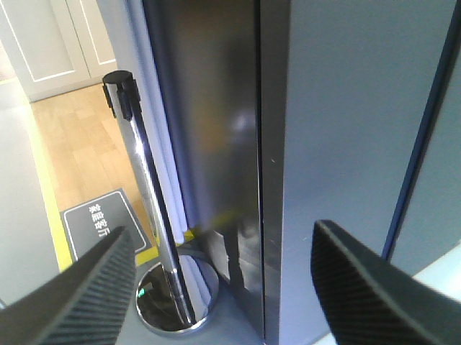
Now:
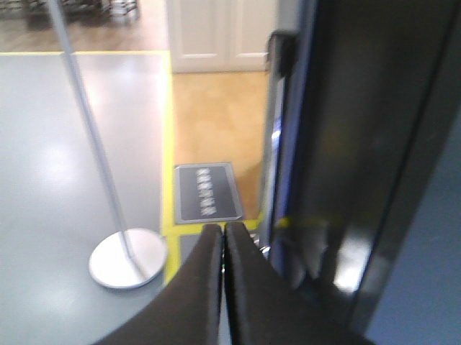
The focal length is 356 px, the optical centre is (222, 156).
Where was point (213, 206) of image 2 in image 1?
hidden
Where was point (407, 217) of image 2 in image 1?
[278, 233]
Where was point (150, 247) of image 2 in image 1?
hidden
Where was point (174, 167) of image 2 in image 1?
[62, 213]
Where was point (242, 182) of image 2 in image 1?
[138, 206]
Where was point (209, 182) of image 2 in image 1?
[102, 219]
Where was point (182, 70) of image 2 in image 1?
[41, 97]
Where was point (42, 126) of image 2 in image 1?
out of view
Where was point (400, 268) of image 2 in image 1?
[287, 273]
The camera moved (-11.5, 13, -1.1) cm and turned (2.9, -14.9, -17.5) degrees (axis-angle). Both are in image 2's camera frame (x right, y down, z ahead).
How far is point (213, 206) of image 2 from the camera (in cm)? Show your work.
Same point in image 1: hidden, so can't triangulate
Estimated depth: about 159.3 cm
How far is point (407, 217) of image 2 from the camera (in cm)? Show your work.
Same point in image 1: (278, 233)
Lens distortion: small
With the camera's turn undone = (278, 233) rotated by (-2.9, 14.9, 17.5) degrees = (347, 287)
Shift in y = 287 - 217 = 70 px
Pixels from centre = 287 - 156 = 131 px
Depth = (focal length * move down - pixels from centre * move ahead) / shift = (356 * 13 - 131 * (-1.1)) / 70 = (4628 - (-144.1)) / 70 = 4772.1 / 70 = 68.2 cm
